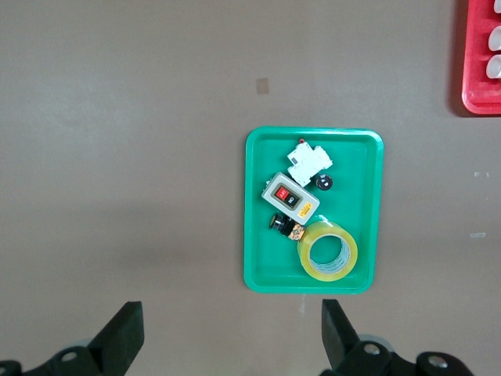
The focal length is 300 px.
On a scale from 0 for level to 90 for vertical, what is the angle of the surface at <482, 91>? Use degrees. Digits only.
2
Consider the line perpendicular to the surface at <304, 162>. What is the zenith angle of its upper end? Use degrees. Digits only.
9
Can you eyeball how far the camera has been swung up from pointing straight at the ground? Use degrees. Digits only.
7
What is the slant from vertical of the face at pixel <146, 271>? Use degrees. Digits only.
90
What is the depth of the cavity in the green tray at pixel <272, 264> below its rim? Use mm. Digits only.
28
